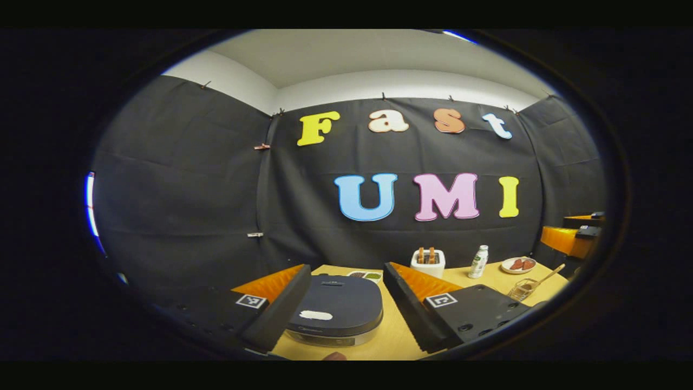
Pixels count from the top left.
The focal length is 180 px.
How far does the camera sit from pixel column 226, row 199?
[A] 83.8 cm
[B] 130.2 cm
-> [A]
Depth of pixel column 327, row 166 from the viewer?
[A] 71.2 cm
[B] 50.5 cm
[C] 141.9 cm
[D] 100.5 cm
-> [D]
Pixel column 445, row 231 is less than 100 cm from camera, true?
[A] No
[B] Yes
-> [B]
